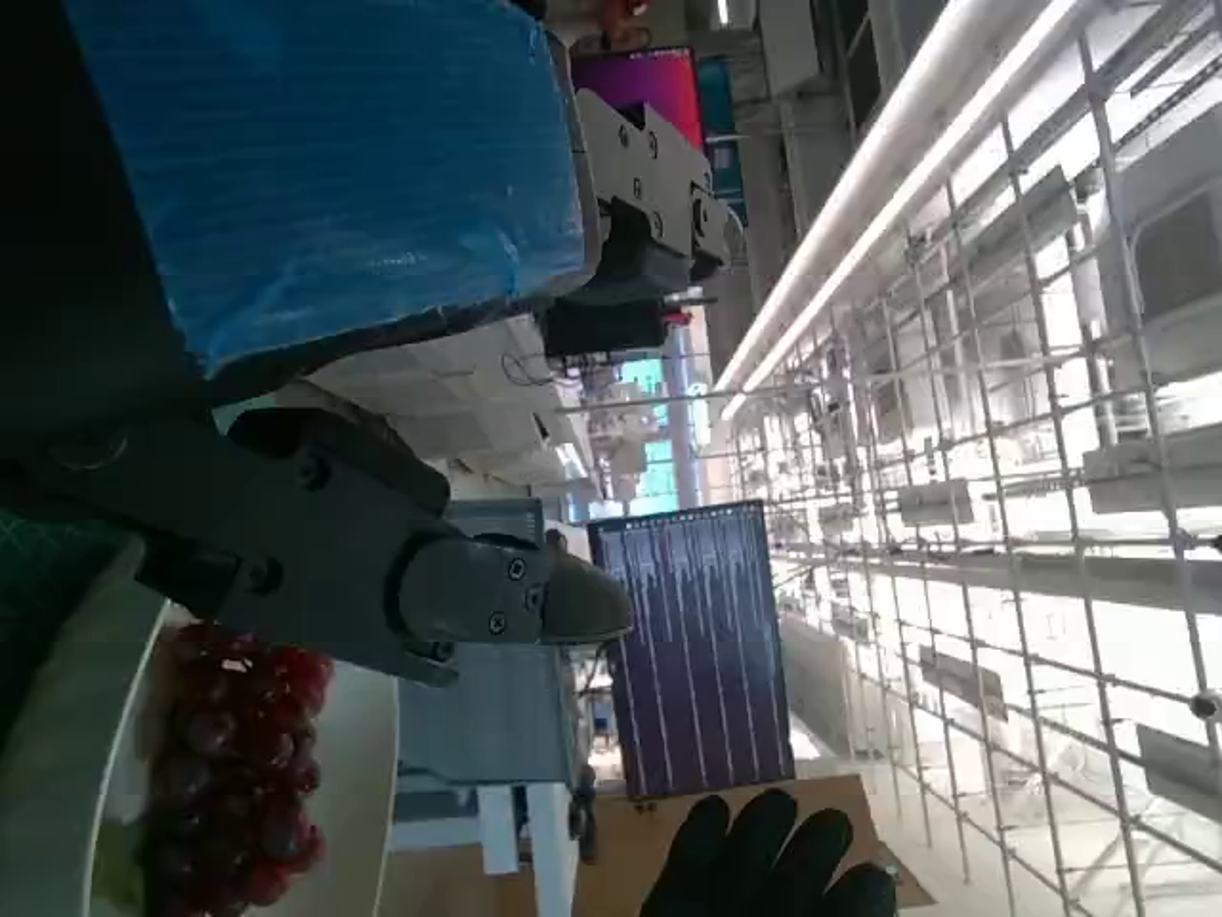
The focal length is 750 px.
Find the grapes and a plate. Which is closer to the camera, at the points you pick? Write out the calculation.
Grapes: pixel (231, 767), depth ≈ 29.1 cm
Plate: pixel (58, 767), depth ≈ 20.3 cm
Comparison: 20.3 < 29.1
Closer: plate
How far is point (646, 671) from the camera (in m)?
1.47
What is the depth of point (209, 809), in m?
0.28
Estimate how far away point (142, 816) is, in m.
0.28
